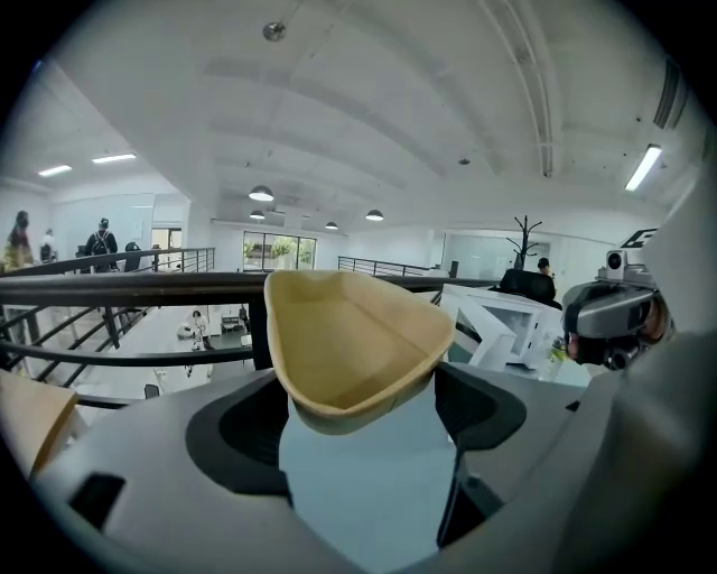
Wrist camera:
Input: Tell me whether pixel [350, 438] is closer to the camera than the container at [353, 338].
Output: No.
Input: Pixel [258, 279] and pixel [355, 262]: which one is nearer to the camera?
Output: Pixel [258, 279].
Input: What is the depth value of pixel [375, 307]?
Output: 136 mm.
Input: Depth reading at pixel [416, 330]?
Output: 114 mm.
Input: Pixel [281, 166] — depth?
Output: 3609 mm.
Input: Estimate the distance from the camera to pixel [501, 241].
Output: 3450 mm.
Input: Measure the straight-line distance from pixel [258, 279] to the container at [353, 338].
Output: 387 mm.
